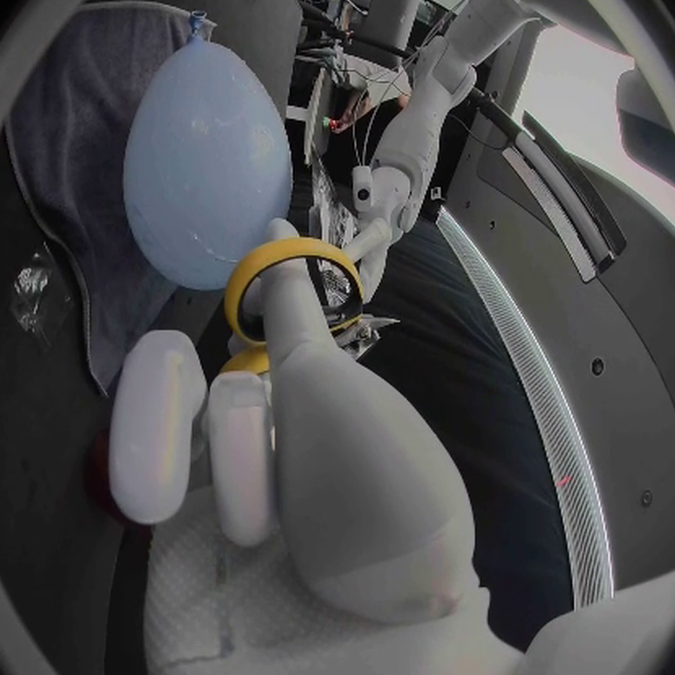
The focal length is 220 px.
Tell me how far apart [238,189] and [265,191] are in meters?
0.026

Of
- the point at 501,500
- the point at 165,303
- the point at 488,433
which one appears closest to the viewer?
the point at 165,303

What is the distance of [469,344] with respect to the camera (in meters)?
1.243

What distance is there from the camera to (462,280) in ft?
5.863

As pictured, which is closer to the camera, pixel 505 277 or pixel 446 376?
pixel 446 376

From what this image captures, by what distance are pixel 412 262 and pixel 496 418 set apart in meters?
1.088

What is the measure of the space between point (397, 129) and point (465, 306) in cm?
149.6

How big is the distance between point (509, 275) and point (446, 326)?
2.723 ft

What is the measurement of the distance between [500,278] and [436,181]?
155.1 centimetres

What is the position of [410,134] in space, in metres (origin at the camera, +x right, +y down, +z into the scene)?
(0.128, -0.288, 0.313)

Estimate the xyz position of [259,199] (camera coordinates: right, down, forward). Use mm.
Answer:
(-66, -95, 167)

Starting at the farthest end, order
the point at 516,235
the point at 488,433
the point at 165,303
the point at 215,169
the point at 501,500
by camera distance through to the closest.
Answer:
the point at 516,235
the point at 488,433
the point at 501,500
the point at 165,303
the point at 215,169

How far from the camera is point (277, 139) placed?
0.536 feet

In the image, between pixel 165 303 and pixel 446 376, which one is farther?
pixel 446 376

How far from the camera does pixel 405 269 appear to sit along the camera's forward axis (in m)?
1.525

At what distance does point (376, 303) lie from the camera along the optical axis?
3.848 ft

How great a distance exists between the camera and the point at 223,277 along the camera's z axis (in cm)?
19.0

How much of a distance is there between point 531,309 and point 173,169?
1865mm

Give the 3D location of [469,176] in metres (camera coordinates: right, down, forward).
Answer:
(1.537, -1.535, 2.055)

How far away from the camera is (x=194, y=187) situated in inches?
5.09

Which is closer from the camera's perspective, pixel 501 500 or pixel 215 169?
pixel 215 169

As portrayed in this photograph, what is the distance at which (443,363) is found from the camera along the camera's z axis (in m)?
1.062

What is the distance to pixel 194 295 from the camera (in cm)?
36.8
